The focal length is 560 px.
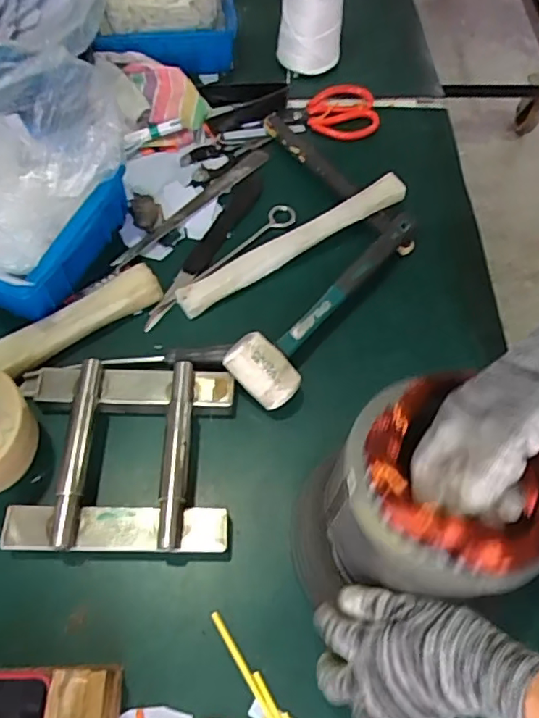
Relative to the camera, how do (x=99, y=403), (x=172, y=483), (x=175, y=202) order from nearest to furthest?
(x=172, y=483)
(x=99, y=403)
(x=175, y=202)

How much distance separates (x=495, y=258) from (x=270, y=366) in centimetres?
119.2

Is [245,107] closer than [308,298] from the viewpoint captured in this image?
No

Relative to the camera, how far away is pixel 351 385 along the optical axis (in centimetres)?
57.9

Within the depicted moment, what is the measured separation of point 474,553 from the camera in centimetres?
34.3

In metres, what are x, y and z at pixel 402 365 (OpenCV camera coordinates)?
(0.143, 0.007, 0.596)

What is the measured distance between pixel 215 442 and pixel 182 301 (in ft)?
0.53

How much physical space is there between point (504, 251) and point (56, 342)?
1316 mm

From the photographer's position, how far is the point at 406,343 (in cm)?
60.2

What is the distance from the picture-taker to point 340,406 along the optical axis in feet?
1.87

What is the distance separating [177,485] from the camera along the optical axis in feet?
1.60

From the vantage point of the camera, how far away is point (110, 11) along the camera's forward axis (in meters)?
0.69

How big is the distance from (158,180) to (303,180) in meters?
0.18

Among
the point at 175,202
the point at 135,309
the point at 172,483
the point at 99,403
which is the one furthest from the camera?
the point at 175,202

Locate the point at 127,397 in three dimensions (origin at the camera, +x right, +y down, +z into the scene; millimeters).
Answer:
(-139, 38, 544)

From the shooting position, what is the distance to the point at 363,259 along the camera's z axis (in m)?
0.61

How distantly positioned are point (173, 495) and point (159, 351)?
0.553ft

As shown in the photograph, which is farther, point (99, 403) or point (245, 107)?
point (245, 107)

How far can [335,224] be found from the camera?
2.135 ft

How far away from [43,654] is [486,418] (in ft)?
1.33

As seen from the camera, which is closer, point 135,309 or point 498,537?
point 498,537

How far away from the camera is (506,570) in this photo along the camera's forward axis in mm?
344

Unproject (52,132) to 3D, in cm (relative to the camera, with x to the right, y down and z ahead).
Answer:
(-23.0, -24.0, 59.5)
